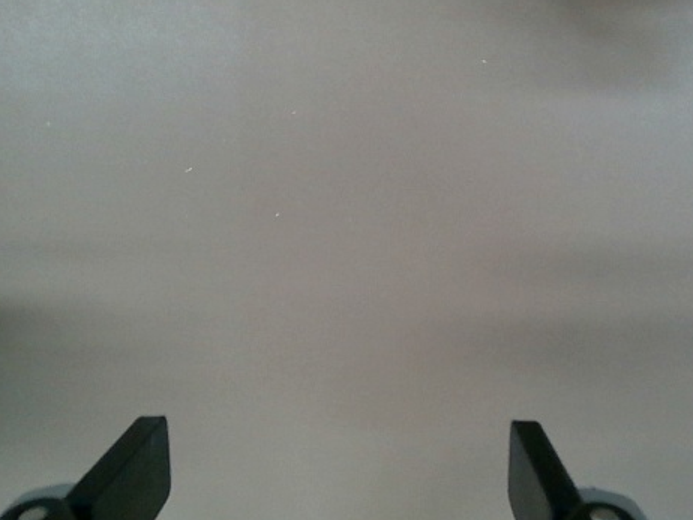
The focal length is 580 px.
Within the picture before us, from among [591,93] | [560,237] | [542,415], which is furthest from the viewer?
[542,415]

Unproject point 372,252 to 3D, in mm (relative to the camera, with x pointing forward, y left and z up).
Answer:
(546, -25, 8)

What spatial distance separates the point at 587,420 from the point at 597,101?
1.036 ft

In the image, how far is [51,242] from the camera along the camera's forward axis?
557 mm

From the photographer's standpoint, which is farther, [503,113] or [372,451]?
[372,451]

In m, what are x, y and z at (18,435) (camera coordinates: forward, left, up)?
(0.610, 0.327, -0.175)

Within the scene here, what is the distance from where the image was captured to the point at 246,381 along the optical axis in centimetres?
58.5

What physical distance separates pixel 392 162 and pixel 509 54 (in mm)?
141

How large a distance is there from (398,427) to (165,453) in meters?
0.46

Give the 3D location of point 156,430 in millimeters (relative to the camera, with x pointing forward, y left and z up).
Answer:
(152, 47, -43)

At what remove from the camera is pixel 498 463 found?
1.958 ft

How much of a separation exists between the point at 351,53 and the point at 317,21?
0.04 meters

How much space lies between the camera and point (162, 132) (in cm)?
52.6

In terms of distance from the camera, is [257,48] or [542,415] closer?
[257,48]

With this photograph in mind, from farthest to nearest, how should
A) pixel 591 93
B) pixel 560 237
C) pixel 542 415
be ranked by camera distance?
pixel 542 415 > pixel 560 237 > pixel 591 93

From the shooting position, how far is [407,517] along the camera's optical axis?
2.026 ft

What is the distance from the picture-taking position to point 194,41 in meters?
0.50

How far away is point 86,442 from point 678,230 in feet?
2.03

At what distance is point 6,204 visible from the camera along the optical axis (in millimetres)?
549

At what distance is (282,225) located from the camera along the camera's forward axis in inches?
21.37

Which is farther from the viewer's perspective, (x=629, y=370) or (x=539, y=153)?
(x=629, y=370)

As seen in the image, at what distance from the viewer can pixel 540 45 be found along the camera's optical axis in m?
0.49

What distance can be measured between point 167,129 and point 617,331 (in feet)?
1.53
